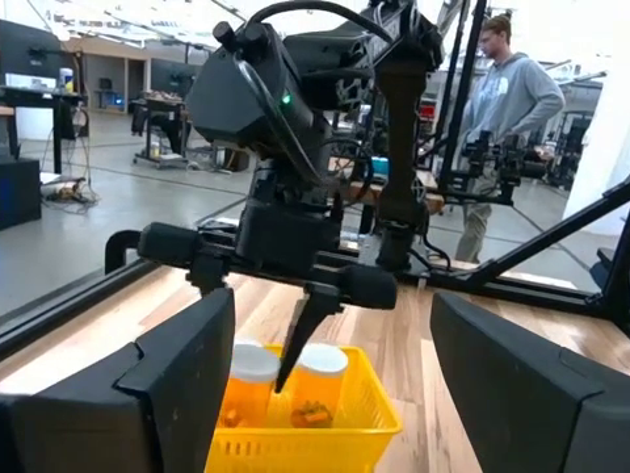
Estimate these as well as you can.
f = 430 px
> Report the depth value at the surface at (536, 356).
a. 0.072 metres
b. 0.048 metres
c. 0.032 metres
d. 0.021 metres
a
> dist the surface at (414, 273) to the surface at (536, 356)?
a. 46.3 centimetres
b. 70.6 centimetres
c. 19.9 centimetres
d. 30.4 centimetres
b
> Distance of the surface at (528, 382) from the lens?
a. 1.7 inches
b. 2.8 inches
b
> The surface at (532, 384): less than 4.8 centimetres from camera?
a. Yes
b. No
b
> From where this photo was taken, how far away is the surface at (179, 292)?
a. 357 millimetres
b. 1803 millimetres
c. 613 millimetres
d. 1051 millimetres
c
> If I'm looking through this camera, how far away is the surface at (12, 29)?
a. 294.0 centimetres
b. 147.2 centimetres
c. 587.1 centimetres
a
